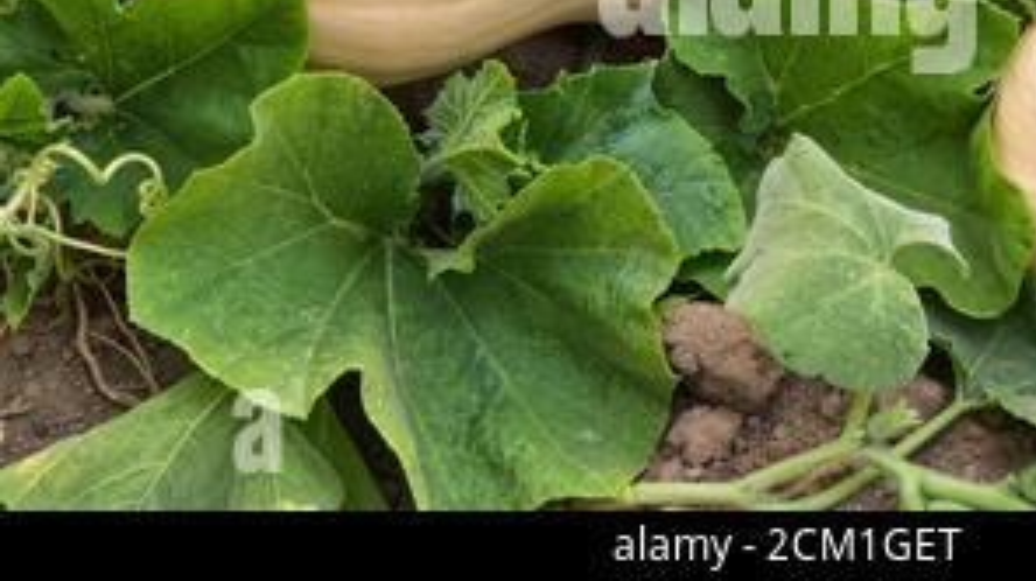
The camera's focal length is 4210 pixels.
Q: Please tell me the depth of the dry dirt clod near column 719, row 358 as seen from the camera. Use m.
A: ~1.405 meters
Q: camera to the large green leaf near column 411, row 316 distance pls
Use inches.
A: ~54.7 inches
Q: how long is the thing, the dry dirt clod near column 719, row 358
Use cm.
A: ~4.4 centimeters
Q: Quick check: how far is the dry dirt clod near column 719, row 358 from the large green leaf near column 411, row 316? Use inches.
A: ~4.1 inches
